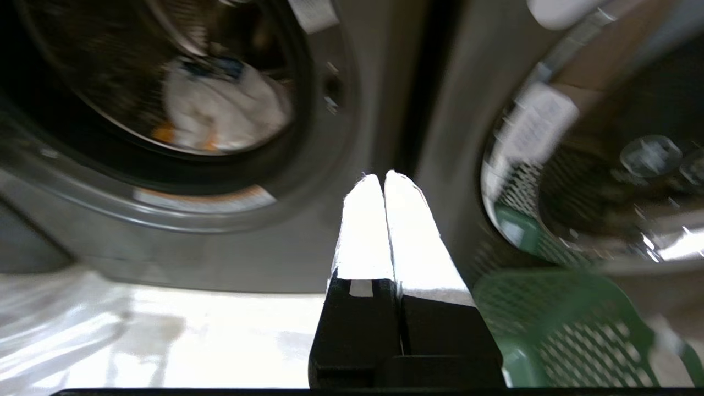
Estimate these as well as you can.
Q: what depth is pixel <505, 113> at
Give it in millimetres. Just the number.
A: 388
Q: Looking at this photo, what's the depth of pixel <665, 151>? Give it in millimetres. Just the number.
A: 419
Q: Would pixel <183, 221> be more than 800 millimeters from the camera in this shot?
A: No.
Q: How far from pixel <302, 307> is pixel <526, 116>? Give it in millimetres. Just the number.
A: 660
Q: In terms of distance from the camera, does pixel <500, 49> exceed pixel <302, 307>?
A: No.
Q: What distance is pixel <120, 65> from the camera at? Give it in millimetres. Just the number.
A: 735
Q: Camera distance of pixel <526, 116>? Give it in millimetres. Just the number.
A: 387
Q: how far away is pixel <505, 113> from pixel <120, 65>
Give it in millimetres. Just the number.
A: 757
